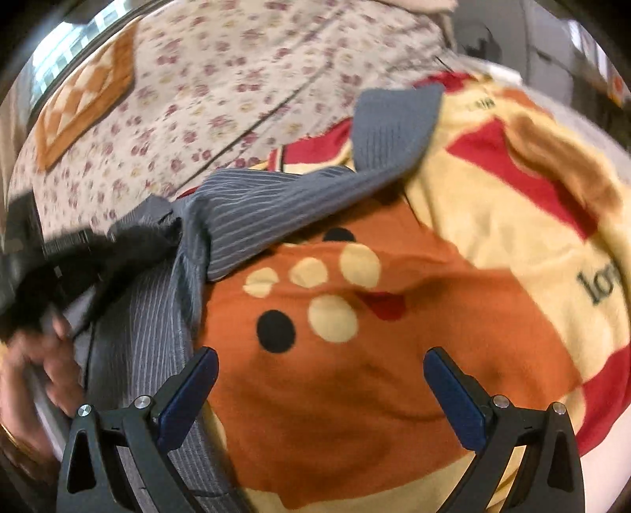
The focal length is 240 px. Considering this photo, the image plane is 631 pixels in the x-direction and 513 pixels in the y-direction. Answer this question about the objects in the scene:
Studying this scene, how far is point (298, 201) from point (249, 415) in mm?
150

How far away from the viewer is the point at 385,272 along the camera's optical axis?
171mm

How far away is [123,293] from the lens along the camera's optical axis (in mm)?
207

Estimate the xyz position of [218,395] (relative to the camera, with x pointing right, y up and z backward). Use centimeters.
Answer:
(-6.6, -7.6, -13.9)

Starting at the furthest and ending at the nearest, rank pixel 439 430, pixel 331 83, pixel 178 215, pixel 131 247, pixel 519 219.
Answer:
pixel 331 83
pixel 178 215
pixel 131 247
pixel 519 219
pixel 439 430

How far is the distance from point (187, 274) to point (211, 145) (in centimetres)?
30.9

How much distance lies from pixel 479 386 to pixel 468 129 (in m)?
0.237

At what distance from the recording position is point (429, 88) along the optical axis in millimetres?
203

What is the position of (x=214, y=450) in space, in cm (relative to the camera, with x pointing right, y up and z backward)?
(-6.5, -10.7, -11.5)

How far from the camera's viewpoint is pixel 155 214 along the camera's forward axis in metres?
0.346

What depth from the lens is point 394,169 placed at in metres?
0.175

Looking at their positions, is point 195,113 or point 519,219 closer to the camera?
point 519,219

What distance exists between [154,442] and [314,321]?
0.403 ft

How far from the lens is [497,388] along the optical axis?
0.102m

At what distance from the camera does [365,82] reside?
35.4 cm

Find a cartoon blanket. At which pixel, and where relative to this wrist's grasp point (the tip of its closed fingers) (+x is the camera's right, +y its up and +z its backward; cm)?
(493, 237), offset (13.1, 6.8, -1.7)

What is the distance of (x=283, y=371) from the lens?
0.470 feet

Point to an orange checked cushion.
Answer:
(83,103)

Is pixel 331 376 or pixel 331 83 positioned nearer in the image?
pixel 331 376
